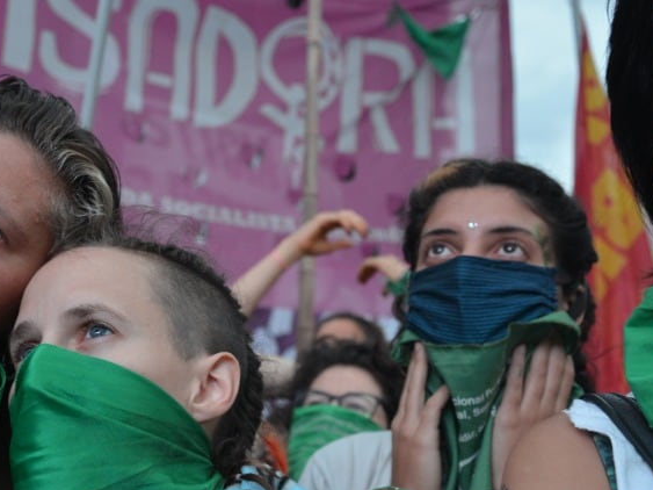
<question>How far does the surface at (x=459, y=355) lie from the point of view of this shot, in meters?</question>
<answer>Roughly 1.009 meters from the viewpoint.</answer>
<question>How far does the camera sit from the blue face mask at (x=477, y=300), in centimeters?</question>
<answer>About 101.8 centimeters from the camera.</answer>
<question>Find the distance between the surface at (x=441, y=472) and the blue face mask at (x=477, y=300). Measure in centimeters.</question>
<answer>Looks like 14.4 centimeters.</answer>
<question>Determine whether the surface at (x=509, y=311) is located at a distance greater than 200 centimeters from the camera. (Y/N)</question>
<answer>N</answer>
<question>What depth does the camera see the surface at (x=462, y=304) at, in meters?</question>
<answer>Looks like 1.021 meters.</answer>
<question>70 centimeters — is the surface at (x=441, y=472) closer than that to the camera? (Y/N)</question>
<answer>N</answer>
